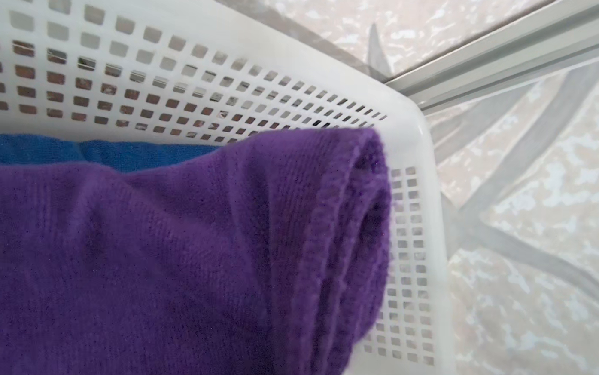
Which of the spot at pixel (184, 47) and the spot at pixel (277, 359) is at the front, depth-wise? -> spot at pixel (277, 359)
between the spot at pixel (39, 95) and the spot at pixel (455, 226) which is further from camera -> spot at pixel (455, 226)
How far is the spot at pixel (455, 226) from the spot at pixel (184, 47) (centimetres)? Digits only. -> 24.9
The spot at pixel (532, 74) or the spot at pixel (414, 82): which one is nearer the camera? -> spot at pixel (532, 74)
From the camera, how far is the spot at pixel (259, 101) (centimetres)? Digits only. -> 19.3
